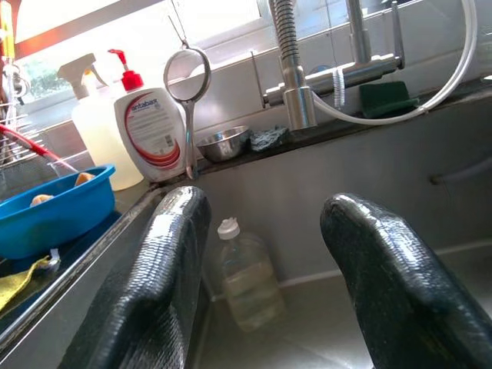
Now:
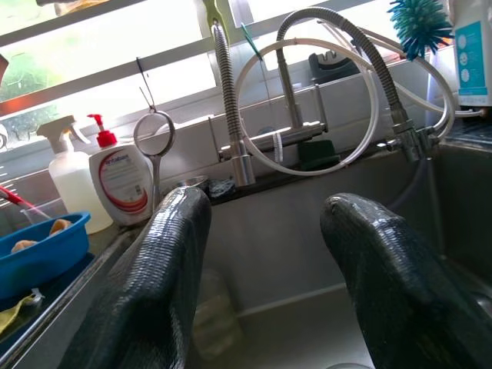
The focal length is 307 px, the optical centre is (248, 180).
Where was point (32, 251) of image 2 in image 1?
[48, 207]
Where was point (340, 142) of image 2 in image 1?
[416, 84]
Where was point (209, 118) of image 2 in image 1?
[252, 55]
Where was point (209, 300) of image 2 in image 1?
[249, 268]
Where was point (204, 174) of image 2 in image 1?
[245, 124]
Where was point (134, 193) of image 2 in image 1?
[165, 144]
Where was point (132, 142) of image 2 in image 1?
[161, 84]
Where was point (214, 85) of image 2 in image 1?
[258, 17]
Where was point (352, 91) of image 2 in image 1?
[440, 13]
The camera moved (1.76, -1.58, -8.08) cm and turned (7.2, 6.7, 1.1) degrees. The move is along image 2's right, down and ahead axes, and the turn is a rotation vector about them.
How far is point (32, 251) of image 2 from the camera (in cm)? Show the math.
In image 1: (48, 207)
Lens distortion: small
Corrected for the turn = (48, 207) rotated by (-7.2, -6.7, -1.1) degrees = (-12, 256)
Disparity in x = -12 - 32 = -44 px
Pixels from centre = -12 - 248 = -260 px
Depth = (focal length * move right - pixels from centre * move ahead) / disparity = (307 * 1.76 - (-260) * (-8.08)) / (-44) = (540.32 - 2100.8) / (-44) = -1560.48 / (-44) = 35.5 cm
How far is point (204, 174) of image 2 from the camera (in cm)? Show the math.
In image 1: (245, 124)
Lens distortion: small
Corrected for the turn = (245, 124) rotated by (-7.2, -6.7, -1.1) degrees = (208, 163)
Disparity in y = 163 - 174 = -11 px
Pixels from centre = 163 - 180 = -17 px
Depth = (focal length * move down - pixels from centre * move ahead) / disparity = (307 * (-1.58) - (-17) * (-8.08)) / (-11) = (-485.06 - 137.36) / (-11) = -622.42 / (-11) = 56.6 cm
